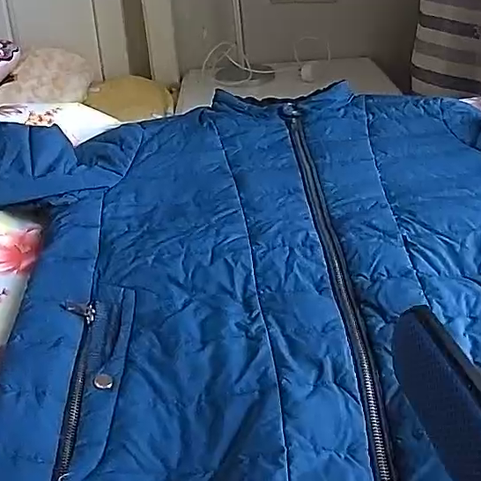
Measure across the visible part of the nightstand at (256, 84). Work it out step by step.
Real size ≈ 52.0 cm
Edges: (179, 91), (383, 74)
Size in pixels = sqrt((383 - 179)^2 + (91 - 74)^2) = 205 px
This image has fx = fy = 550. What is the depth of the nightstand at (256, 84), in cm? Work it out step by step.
Depth = focal length * real size / size in pixels = 550 * 52.0 / 205 = 139.5 cm
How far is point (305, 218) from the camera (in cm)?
50.3
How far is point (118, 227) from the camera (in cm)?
52.7
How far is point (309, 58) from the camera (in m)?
1.44
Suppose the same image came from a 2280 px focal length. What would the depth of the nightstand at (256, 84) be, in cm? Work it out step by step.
Depth = focal length * real size / size in pixels = 2280 * 52.0 / 205 = 578.3 cm
